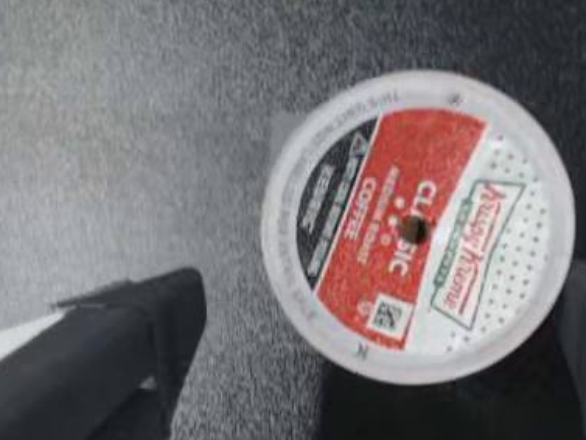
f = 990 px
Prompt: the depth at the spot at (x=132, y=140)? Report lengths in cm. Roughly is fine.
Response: 21 cm from the camera.

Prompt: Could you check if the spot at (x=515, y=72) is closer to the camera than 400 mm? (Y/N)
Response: Y

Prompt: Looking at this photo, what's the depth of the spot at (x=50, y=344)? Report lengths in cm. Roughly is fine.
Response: About 9 cm.

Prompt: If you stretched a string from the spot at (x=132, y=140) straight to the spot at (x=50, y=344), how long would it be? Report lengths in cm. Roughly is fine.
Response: Just about 12 cm.

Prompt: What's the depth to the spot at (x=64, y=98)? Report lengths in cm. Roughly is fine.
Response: 21 cm.

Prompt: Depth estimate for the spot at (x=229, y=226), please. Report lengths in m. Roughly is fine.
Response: Close to 0.20 m.

